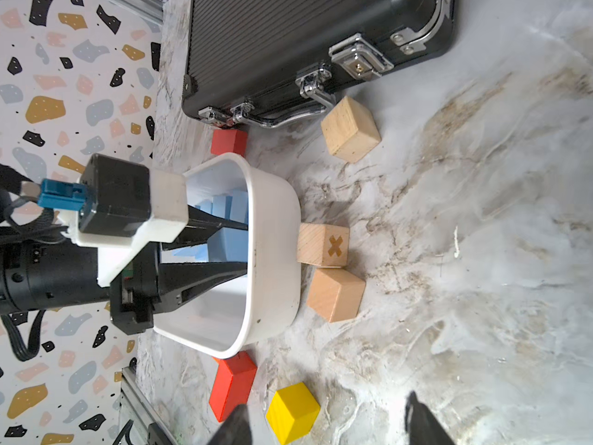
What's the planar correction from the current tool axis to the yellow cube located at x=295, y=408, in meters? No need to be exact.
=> It's 0.03m to the left and 0.14m down in the gripper's frame.
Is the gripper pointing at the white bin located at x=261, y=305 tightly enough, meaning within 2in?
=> no
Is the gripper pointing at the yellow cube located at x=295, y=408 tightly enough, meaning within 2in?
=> no
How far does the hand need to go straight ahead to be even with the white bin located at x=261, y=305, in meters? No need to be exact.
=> It's 0.13m.
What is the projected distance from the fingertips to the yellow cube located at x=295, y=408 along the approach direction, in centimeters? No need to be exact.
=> 11cm in the pointing direction.
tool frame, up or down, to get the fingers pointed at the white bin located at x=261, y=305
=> In gripper coordinates, the vertical direction toward the white bin located at x=261, y=305 is down.
